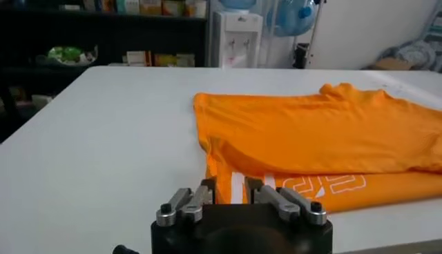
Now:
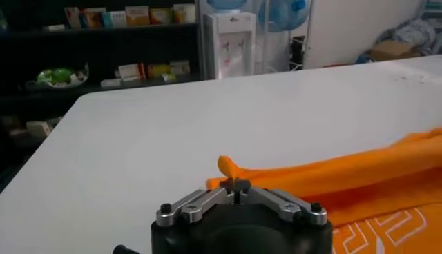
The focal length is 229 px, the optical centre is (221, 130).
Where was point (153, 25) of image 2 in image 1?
[164, 15]
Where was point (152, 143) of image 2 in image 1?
[148, 109]
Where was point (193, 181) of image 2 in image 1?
[178, 139]
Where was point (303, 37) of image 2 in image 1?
[307, 45]
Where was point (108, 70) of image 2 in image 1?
[116, 55]
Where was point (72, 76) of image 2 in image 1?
[82, 55]
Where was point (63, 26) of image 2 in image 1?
[78, 7]
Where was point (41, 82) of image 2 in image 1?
[51, 57]
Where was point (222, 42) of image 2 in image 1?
[228, 39]
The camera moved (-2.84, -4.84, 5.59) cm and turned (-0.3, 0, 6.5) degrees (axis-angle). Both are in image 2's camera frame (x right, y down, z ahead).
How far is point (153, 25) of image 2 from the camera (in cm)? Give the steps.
Match in image 1: (164, 15)
Lens distortion: small
Corrected for the turn = (164, 15) rotated by (0.3, 0, -6.5) degrees = (151, 21)
Shift in y = 21 - 25 = -4 px, too small to triangulate
Estimated depth ≈ 148.3 cm
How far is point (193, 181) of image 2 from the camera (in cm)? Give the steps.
Match in image 1: (178, 139)
Lens distortion: small
Corrected for the turn = (178, 139) rotated by (0.3, 0, -6.5) degrees = (179, 143)
Shift in y = 143 - 181 = -38 px
Pixels from centre = 143 - 130 = 13 px
Depth = (focal length × move down - pixels from centre × move ahead) / shift = (229 × (-4.84) - 13 × 5.59) / (-38) = (-1108.36 - 72.67) / (-38) = -1181.03 / (-38) = 31.1 cm
